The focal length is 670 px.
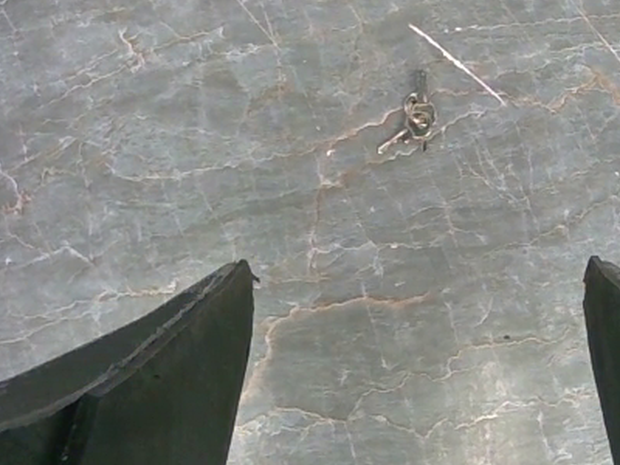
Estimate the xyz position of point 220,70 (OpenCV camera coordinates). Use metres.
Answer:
(-0.045, -0.084, 0.356)

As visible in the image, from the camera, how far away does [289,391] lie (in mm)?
334

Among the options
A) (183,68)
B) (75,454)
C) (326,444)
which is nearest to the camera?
(75,454)

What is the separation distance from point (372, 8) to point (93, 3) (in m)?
0.143

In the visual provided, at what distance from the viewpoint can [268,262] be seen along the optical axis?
1.124 feet

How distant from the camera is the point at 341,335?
339 millimetres

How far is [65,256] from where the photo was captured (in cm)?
33.9

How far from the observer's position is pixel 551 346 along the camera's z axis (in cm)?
34.2

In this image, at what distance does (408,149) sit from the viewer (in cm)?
35.4

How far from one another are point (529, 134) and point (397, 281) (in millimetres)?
111

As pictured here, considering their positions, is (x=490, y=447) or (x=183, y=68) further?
(x=183, y=68)

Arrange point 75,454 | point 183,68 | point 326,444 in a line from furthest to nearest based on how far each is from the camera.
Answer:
point 183,68, point 326,444, point 75,454

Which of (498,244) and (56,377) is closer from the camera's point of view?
(56,377)

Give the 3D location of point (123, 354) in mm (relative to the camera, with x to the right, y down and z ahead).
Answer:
(-25, 17, 100)

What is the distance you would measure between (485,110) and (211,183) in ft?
0.495

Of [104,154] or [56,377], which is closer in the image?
[56,377]

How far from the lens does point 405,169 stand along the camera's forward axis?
352mm

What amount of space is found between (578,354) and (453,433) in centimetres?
7.9

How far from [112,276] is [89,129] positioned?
73 mm

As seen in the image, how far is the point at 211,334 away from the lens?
4.91 inches

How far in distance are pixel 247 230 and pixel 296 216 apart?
0.025 m

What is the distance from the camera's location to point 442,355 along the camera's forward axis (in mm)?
339

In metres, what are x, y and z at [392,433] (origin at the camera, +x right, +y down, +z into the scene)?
(0.042, 0.098, 0.332)
